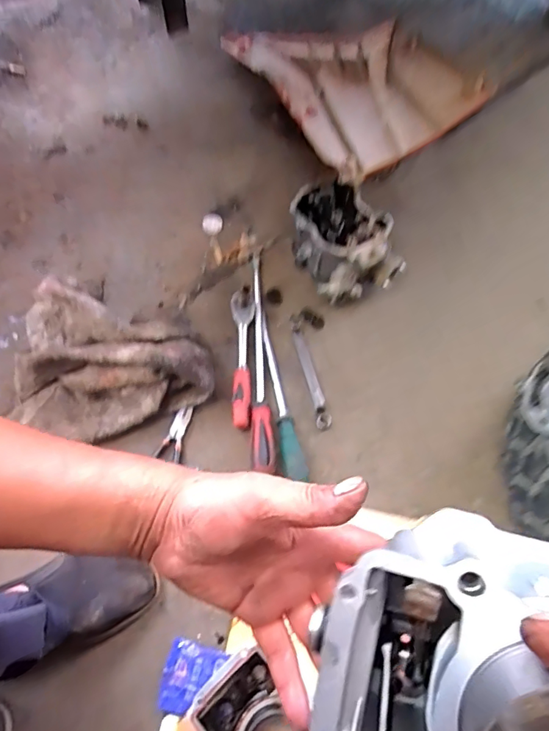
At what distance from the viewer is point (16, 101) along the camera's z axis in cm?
101.7

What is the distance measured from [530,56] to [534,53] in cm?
1.5

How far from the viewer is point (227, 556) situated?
0.29 m

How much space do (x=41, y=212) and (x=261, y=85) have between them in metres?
0.56

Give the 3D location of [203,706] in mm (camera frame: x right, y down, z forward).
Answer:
(-75, 362, 518)

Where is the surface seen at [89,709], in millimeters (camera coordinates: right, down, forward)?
(-217, 405, 574)

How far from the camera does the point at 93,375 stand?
2.309 ft

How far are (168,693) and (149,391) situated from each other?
378mm

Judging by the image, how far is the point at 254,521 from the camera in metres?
0.27

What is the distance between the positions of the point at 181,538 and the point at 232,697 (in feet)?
1.36

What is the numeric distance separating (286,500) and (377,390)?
53.2 centimetres

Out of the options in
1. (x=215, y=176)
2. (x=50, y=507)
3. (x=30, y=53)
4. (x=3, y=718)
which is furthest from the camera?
(x=30, y=53)

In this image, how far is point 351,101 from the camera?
1103 mm

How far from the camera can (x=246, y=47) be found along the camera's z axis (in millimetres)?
1109

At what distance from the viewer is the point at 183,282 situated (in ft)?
2.91

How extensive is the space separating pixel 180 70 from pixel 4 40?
0.38m

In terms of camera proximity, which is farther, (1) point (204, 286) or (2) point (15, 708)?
(1) point (204, 286)

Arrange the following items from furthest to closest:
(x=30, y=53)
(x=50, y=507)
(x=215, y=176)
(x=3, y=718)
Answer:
(x=30, y=53) > (x=215, y=176) > (x=3, y=718) > (x=50, y=507)

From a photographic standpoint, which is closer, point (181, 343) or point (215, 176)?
point (181, 343)

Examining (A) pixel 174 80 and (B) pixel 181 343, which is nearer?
(B) pixel 181 343

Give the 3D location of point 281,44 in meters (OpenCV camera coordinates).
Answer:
(0.016, -0.720, 1.092)

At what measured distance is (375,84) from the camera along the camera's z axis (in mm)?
1110

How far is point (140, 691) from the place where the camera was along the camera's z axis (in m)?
0.58
